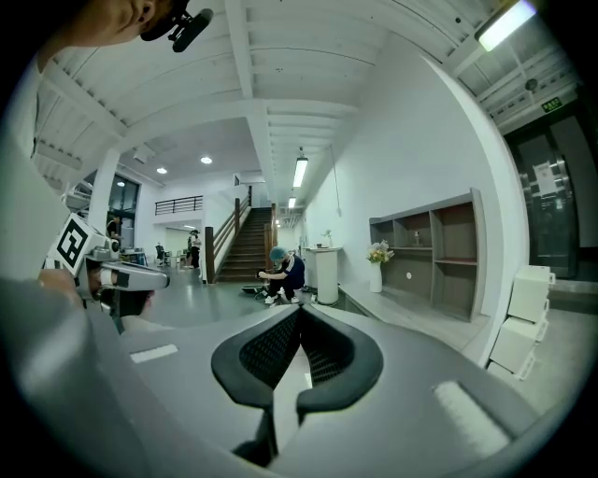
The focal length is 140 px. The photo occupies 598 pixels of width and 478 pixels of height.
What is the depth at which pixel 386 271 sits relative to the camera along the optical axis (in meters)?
1.13

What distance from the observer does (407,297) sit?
29.76 inches

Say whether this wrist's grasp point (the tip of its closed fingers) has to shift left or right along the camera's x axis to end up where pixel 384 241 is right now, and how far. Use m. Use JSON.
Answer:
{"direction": "right", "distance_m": 0.625}

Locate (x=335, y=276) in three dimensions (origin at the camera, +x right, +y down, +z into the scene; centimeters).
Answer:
(45.1, 54.1, 176.9)

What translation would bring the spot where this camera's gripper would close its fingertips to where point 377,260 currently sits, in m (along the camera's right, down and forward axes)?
(0.559, 0.124, 0.829)

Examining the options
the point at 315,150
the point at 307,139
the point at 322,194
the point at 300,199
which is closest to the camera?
the point at 307,139

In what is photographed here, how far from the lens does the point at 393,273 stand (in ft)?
3.40

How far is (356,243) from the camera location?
1.68 m

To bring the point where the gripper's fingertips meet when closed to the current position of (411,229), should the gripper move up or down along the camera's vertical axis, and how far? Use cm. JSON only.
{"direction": "up", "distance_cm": 9.8}

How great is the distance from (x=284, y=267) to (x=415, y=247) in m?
1.43

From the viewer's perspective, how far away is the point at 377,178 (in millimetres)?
1185

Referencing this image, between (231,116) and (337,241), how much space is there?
2.31 metres

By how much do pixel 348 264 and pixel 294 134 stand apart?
2.17 metres

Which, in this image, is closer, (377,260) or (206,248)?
(377,260)

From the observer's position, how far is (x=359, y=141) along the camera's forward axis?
1373 millimetres

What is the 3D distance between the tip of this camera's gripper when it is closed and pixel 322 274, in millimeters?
1734

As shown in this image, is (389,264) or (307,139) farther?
(307,139)

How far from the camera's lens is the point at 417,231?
0.74 meters

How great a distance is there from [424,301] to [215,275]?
3.49 meters

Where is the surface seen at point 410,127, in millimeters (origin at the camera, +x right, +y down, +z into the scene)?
(765, -758, 686)

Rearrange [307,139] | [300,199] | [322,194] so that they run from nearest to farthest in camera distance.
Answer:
[307,139], [322,194], [300,199]

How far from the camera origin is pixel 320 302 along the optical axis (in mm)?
1748

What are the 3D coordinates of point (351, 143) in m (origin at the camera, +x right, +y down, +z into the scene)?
(0.637, -1.169, 1.539)

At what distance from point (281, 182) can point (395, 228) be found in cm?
339.4

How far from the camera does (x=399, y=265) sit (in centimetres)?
97.5

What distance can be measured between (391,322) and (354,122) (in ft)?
6.52
